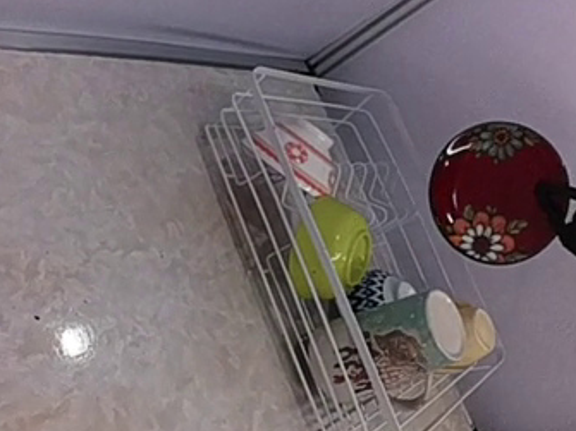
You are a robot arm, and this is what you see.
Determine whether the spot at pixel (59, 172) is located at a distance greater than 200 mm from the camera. yep
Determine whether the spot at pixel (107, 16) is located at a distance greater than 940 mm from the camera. nope
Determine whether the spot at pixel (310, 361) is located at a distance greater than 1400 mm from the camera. nope
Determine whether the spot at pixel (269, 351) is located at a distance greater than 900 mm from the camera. nope
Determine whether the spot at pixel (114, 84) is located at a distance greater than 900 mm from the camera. nope
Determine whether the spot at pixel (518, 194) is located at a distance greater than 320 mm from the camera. yep
